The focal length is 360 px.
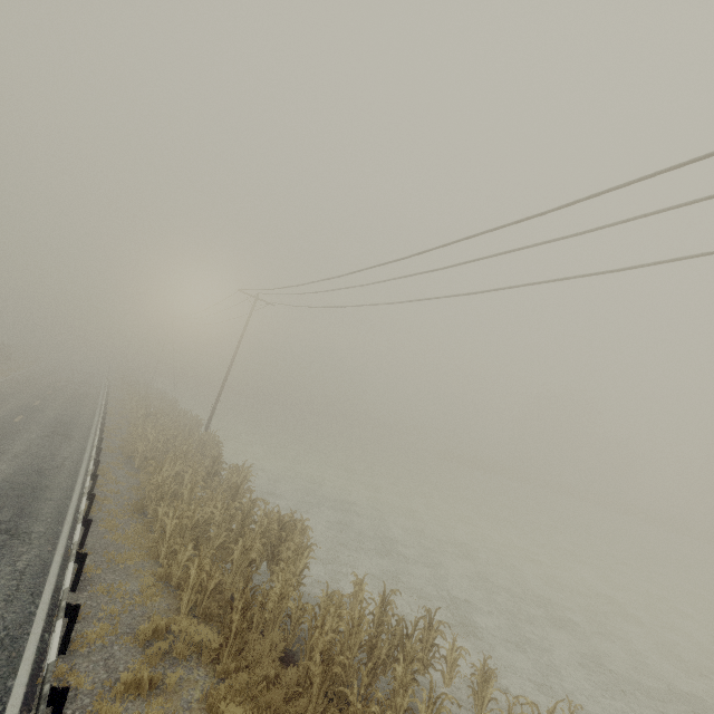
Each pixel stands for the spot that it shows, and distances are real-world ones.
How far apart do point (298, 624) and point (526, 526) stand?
1120 inches

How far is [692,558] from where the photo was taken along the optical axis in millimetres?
34969

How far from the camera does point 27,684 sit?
6.09m

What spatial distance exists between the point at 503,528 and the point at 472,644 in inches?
733

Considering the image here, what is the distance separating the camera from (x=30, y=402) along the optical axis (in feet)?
82.6

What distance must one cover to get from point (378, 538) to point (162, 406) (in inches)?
1019

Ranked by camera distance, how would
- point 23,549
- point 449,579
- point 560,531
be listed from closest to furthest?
point 23,549
point 449,579
point 560,531

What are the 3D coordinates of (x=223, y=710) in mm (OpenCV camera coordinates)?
(-2281, 6043, 6109)

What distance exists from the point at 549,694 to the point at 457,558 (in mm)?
8584

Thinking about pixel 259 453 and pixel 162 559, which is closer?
pixel 162 559

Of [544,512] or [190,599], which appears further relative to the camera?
[544,512]

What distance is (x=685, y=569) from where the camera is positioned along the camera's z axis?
30.0m

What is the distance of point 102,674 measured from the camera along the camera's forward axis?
677cm

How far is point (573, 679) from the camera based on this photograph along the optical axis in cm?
1089

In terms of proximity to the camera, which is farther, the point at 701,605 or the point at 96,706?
the point at 701,605

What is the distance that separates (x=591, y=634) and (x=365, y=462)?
28.9m

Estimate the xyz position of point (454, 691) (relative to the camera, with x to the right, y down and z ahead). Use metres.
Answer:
(2.49, 8.51, 9.09)

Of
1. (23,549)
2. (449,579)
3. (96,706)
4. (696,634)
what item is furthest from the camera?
(696,634)

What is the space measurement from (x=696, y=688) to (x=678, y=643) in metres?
4.09
